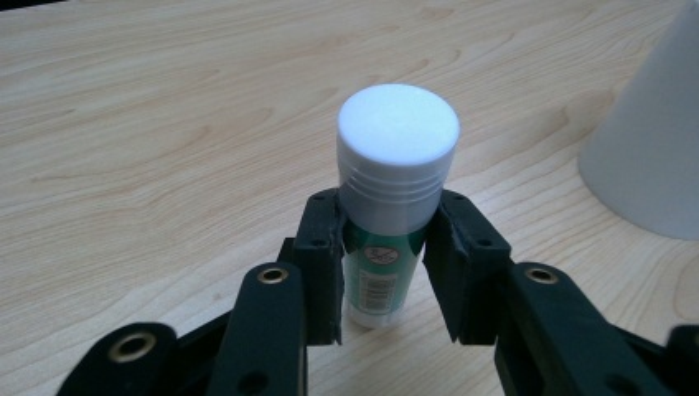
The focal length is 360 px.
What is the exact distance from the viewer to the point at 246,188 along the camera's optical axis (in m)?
0.20

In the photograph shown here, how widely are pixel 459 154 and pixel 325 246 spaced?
0.17 metres

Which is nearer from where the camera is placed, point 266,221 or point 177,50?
point 266,221

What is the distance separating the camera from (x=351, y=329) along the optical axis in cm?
15.4

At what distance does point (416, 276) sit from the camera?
17.0 cm

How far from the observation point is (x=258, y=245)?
0.584 ft

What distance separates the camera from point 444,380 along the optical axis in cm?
14.2

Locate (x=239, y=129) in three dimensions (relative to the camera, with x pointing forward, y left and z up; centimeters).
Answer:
(23.0, 7.1, 4.4)

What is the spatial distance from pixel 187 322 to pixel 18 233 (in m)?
0.10

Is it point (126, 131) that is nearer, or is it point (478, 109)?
point (126, 131)

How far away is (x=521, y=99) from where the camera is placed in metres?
0.26

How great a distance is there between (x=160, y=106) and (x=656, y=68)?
0.28 m

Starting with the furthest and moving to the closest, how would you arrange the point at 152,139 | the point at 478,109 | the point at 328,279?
the point at 478,109 → the point at 152,139 → the point at 328,279

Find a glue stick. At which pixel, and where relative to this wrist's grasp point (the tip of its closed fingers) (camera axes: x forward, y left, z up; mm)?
(399,165), offset (-43, 0, 14)

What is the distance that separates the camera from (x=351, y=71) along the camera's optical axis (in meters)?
0.27

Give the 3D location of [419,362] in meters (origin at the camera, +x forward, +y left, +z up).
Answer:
(0.146, -0.029, -0.067)

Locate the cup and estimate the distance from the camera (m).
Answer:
(652, 149), 0.170 m

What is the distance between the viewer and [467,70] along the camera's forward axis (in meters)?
0.28

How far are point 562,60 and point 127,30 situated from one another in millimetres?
367
